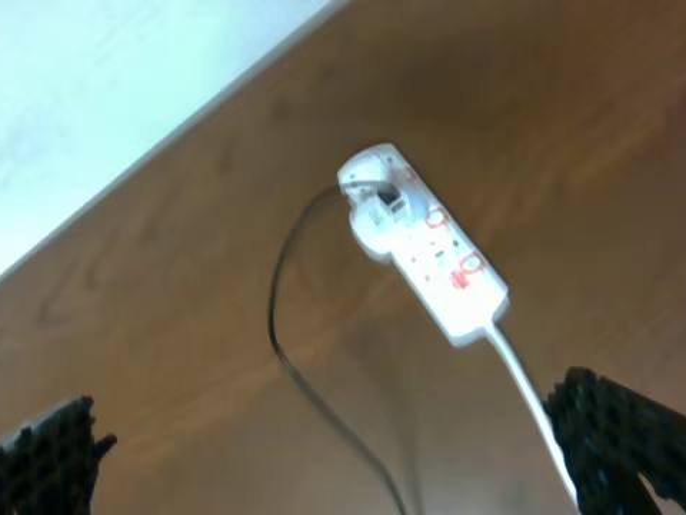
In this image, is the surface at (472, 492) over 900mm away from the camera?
no
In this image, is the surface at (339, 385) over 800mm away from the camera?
no
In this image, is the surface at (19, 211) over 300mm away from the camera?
yes
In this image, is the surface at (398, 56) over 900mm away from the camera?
no
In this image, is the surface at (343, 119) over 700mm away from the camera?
no
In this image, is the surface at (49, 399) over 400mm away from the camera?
yes
